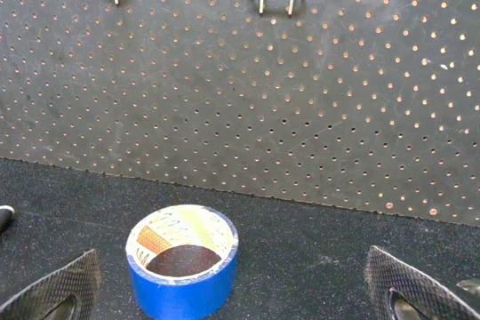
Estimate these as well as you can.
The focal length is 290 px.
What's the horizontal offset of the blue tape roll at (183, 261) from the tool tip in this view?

left by 0.050 m

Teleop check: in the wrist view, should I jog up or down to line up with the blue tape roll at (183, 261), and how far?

down by 0.142 m

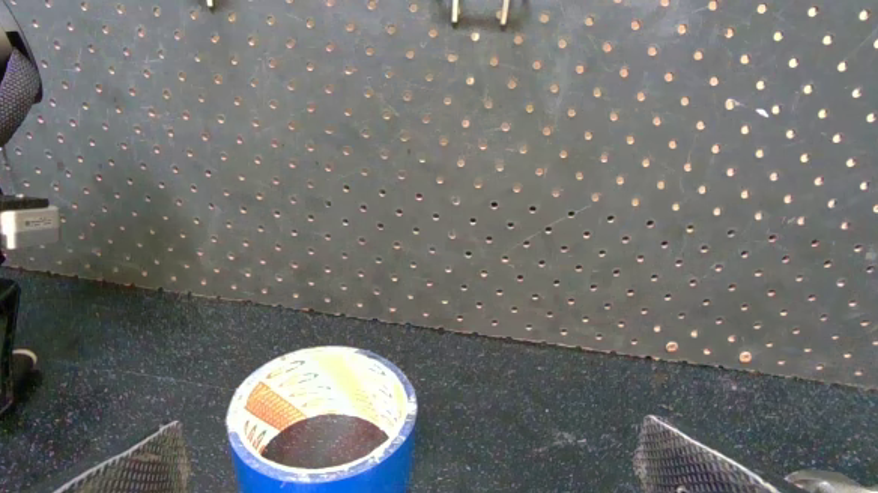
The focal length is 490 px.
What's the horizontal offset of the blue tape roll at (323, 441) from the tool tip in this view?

left by 0.053 m

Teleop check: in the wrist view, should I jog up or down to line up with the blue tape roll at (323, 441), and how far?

down by 0.142 m

